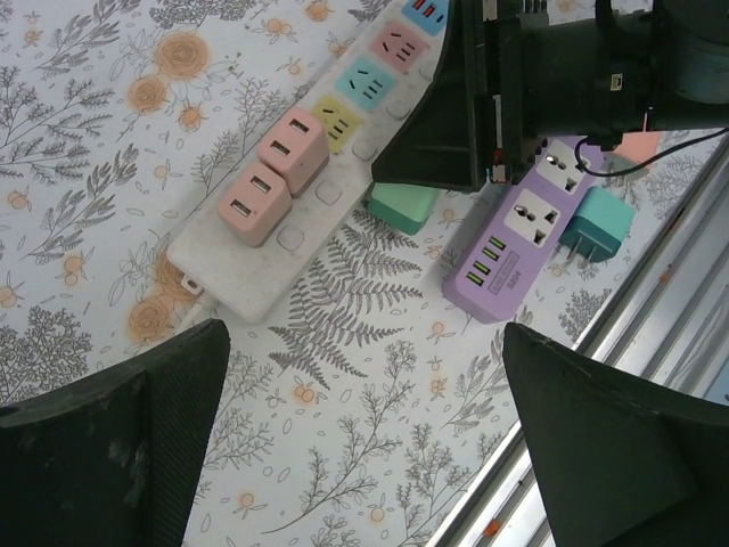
**Question:** Sorting detections by x ascending, would the teal adapter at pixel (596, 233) come after or before an object sitting exactly at the image centre?
**Answer:** after

**Question:** Which way in the image should the white power strip at pixel (246, 278) be dragged so it ends up nearer the teal adapter, left or right?
**Answer:** right

**Question:** For someone looking through this camera's viewfinder, is the purple power strip at pixel (494, 274) on their right or left?
**Answer:** right

**Question:** Which way, left or right, should a helper shove the white power strip at pixel (246, 278), as seen by the camera, so the gap between it and the gripper grows?
**Answer:** left

